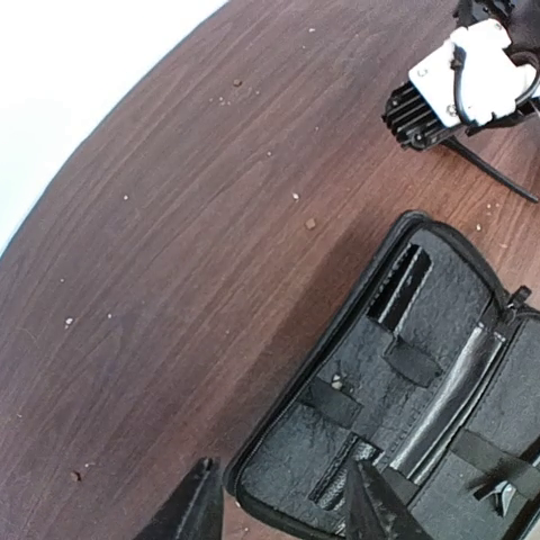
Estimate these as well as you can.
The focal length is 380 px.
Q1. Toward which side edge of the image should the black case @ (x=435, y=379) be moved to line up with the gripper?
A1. left

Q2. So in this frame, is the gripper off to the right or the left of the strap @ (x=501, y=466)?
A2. left

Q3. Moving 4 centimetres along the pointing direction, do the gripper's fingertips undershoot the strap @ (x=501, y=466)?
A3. yes

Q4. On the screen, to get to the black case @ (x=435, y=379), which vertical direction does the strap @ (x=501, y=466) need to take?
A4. up

